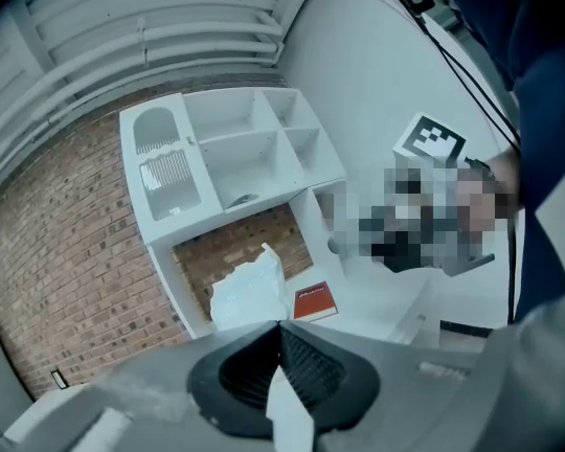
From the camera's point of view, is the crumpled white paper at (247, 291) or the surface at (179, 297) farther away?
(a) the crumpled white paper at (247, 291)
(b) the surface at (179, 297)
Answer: b
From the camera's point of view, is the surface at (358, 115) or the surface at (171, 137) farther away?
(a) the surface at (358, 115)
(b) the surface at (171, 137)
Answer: a
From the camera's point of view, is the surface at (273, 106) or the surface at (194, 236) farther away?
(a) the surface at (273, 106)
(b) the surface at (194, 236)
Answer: a
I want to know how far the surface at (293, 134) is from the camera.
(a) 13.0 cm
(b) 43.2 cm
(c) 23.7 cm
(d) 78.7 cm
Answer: d
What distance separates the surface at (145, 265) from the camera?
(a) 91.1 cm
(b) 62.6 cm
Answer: b
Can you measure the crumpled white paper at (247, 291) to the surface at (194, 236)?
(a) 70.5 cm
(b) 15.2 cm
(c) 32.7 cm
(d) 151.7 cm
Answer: a
